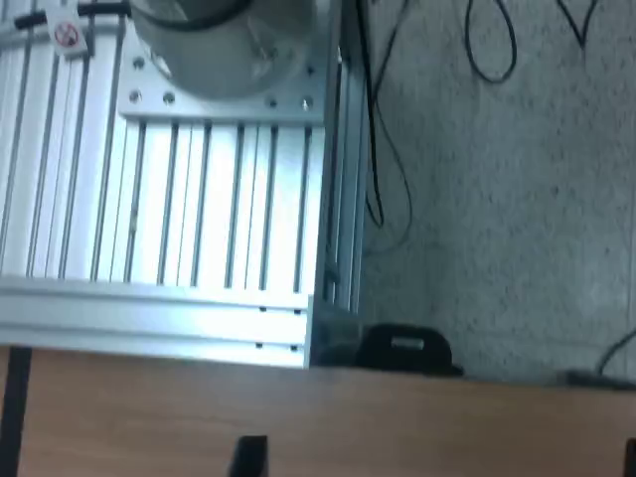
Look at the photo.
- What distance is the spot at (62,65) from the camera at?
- 56.2 centimeters
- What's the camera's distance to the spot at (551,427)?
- 52.3 centimeters
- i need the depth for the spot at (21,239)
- 54.4 centimeters
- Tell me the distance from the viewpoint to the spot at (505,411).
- 52.9 centimeters
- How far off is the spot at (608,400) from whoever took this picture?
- 52.0 centimeters
